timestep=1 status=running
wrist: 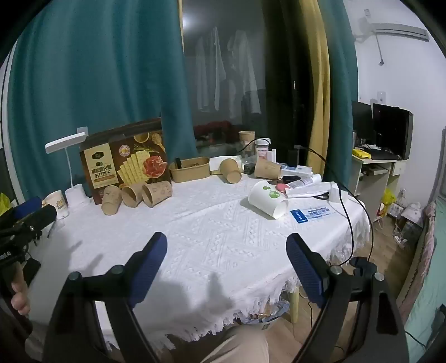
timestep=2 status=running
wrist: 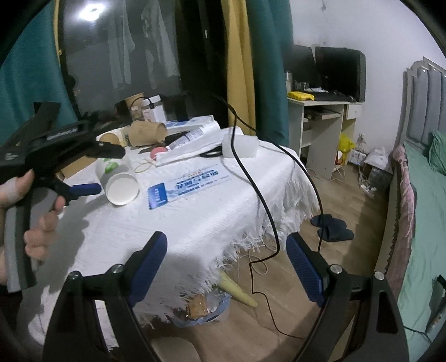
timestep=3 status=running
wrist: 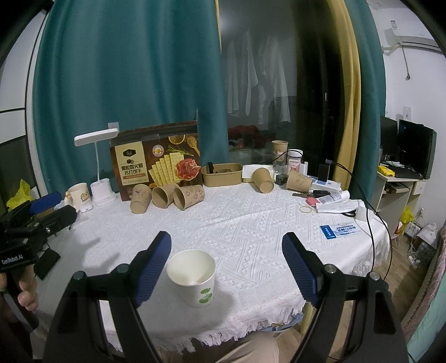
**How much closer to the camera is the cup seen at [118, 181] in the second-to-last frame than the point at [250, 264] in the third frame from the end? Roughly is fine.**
8 centimetres

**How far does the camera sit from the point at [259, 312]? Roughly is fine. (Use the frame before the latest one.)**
about 63 centimetres

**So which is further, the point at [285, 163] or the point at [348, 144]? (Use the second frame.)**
the point at [348, 144]

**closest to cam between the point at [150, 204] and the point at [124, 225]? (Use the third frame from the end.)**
the point at [124, 225]

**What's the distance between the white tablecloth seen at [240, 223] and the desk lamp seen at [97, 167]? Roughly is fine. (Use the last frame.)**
about 59 centimetres

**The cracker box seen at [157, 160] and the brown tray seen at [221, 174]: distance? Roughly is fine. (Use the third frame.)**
about 24 centimetres

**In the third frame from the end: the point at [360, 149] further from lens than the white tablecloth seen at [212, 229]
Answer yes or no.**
yes

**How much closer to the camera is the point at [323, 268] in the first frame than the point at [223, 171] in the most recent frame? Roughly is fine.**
67 centimetres

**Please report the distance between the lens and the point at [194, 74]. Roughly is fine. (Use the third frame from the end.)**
about 103 centimetres

